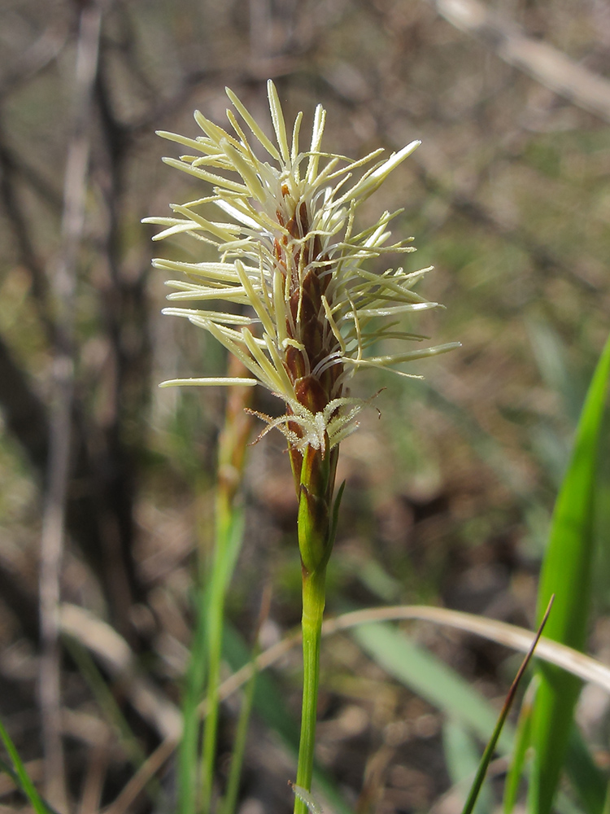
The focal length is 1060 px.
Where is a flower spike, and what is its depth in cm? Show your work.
Location: (291, 266)
Endpoints: (229, 90), (343, 435)
Apparent size = √((343 − 229)² + (435 − 90)²) = 363 px
Real size ≈ 1.5 cm
Depth = focal length × real size / apparent size = 1060 × 1.5 / 363 = 4.4 cm
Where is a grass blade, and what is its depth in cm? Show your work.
Location: (431, 679)
Endpoints: (358, 627), (511, 741)
Apparent size = √((511 − 358)² + (741 − 627)²) = 191 px
Real size ≈ 1.4 cm
Depth = focal length × real size / apparent size = 1060 × 1.4 / 191 = 7.8 cm
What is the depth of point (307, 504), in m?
0.04
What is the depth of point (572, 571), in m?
0.05
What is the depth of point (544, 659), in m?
0.05
